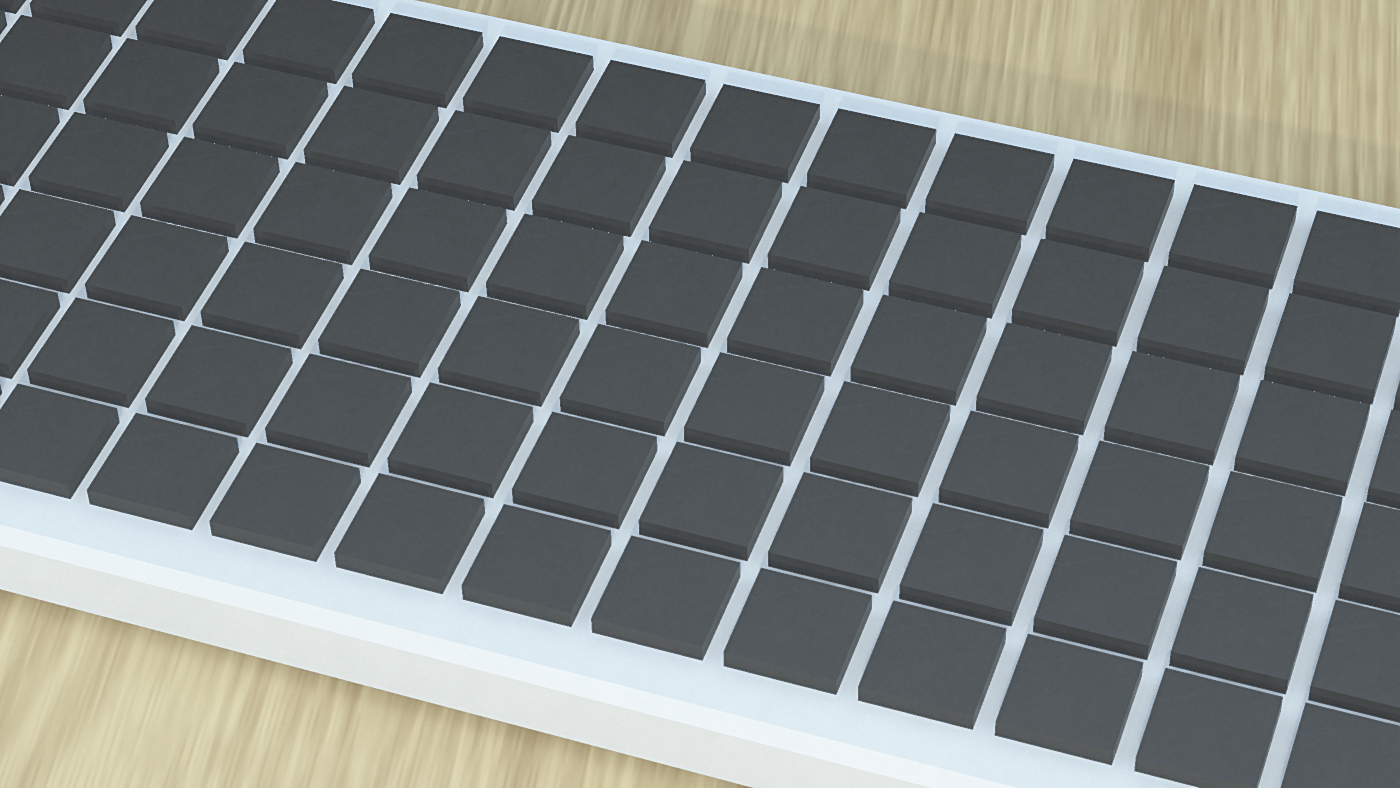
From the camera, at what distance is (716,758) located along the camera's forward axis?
18.68 inches

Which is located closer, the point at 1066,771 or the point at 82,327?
the point at 1066,771

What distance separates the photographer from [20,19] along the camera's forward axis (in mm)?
570

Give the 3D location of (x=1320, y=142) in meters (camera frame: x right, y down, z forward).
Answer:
(0.100, -0.041, 0.569)

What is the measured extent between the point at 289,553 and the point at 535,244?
6.8cm

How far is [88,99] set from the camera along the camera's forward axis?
21.88 inches

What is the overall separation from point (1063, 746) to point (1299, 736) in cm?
3.1

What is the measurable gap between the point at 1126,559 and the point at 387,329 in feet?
0.377

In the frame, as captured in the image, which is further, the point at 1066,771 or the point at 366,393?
the point at 366,393

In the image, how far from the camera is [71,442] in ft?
1.651

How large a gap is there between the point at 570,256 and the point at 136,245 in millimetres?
66

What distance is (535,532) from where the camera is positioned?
0.489 m

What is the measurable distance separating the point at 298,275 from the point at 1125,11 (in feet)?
0.508

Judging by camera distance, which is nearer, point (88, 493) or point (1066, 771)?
point (1066, 771)

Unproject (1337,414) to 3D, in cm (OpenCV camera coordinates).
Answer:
(9.1, 0.3, 50.3)

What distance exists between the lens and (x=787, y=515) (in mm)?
491

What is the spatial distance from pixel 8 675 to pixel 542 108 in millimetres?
125

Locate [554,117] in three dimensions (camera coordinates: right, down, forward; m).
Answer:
(-0.023, -0.043, 0.551)

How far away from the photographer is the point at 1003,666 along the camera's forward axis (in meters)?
0.475

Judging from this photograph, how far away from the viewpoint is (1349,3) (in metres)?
0.594

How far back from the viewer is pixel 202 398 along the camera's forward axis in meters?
0.509
